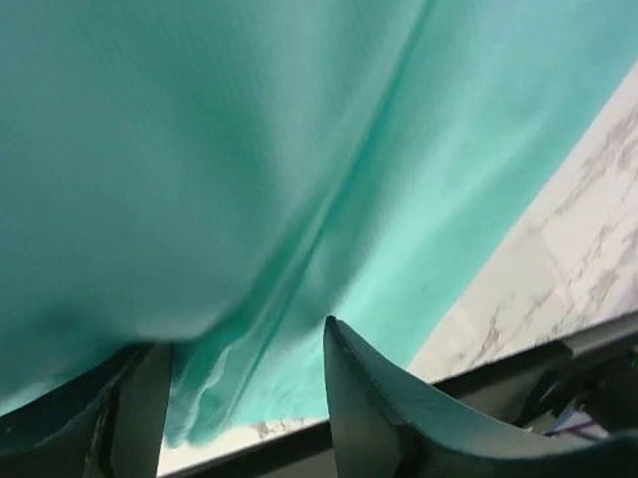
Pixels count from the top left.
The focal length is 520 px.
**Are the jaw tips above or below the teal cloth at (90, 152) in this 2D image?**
below

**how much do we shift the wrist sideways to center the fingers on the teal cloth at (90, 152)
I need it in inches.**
1.2in left

